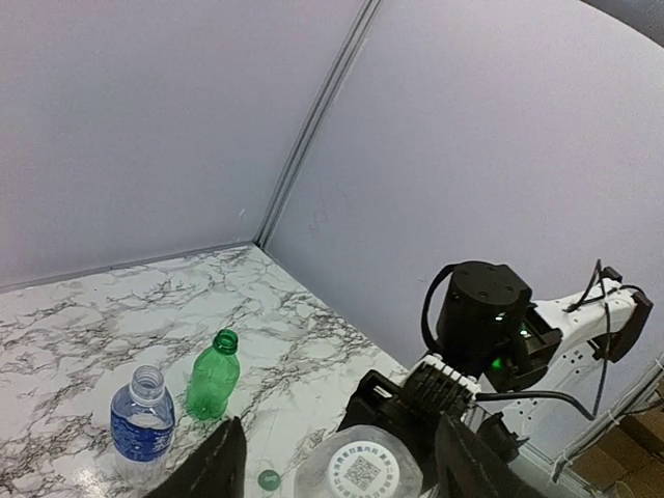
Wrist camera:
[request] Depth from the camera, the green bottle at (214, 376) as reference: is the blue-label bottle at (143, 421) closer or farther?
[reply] closer
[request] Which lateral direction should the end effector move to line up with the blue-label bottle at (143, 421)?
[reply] left
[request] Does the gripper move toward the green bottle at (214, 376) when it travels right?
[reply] nope
